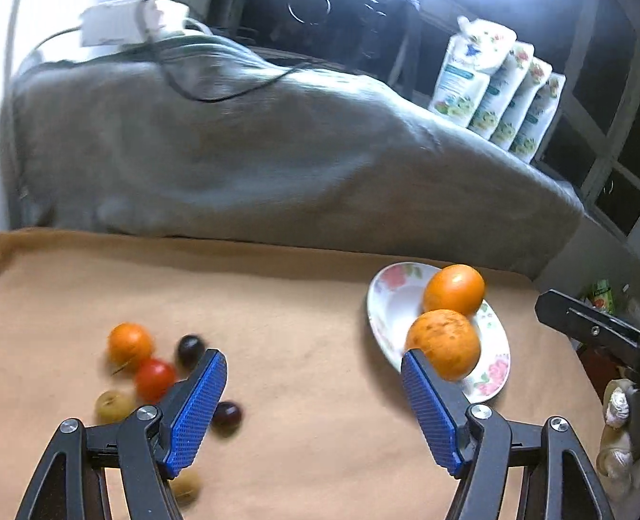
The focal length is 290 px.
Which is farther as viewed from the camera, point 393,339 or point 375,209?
point 375,209

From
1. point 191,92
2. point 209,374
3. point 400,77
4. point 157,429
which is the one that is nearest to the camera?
point 157,429

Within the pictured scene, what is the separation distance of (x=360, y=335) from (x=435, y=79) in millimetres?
508

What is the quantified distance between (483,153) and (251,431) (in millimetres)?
354

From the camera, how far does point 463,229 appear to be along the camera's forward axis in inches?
13.60

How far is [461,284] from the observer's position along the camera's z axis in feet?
0.90

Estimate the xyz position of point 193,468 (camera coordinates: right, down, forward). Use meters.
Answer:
(-0.084, 0.137, 0.145)

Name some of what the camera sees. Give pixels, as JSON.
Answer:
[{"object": "white power adapter", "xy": [115, 24]}]

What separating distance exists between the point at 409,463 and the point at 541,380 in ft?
0.81

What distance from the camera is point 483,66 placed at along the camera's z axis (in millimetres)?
356

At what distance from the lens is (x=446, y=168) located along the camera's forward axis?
0.28 metres

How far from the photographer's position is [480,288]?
27.8cm

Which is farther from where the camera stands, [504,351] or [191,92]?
[504,351]

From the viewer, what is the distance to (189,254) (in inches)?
11.07

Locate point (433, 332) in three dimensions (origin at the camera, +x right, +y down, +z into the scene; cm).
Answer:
(9.5, 6.0, 22.7)

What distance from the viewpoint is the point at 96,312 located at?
0.20 m

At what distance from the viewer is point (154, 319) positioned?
0.22 m

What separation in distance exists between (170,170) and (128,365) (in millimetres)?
166
